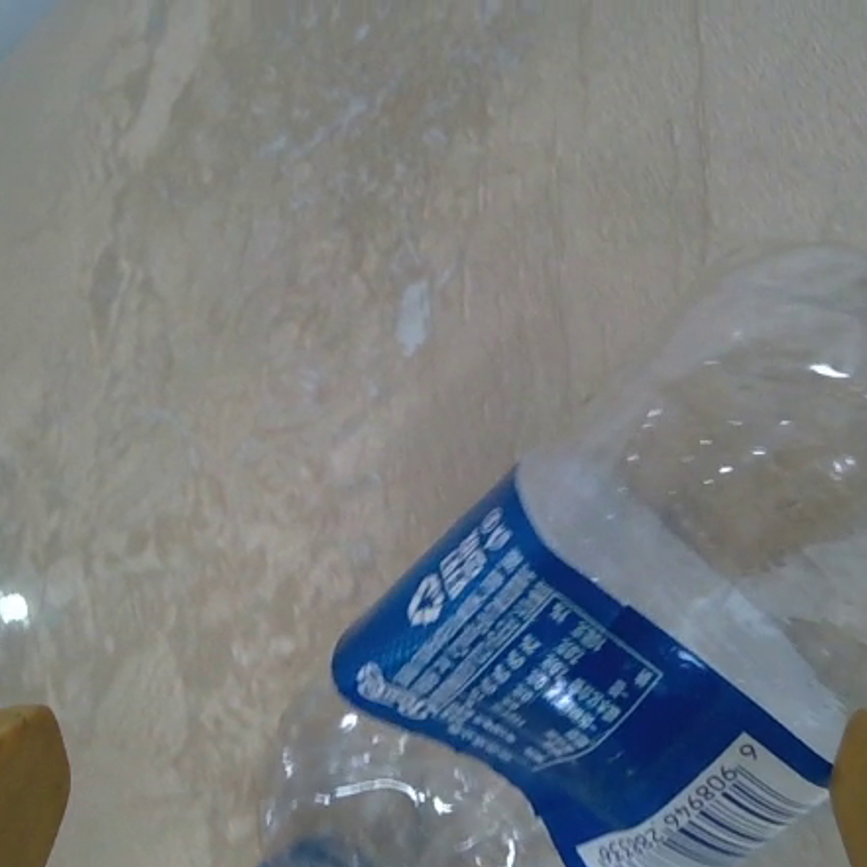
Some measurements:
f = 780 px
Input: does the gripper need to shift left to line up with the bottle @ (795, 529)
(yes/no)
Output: no
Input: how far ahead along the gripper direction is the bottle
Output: 43 millimetres
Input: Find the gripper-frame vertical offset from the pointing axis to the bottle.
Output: up by 5 millimetres
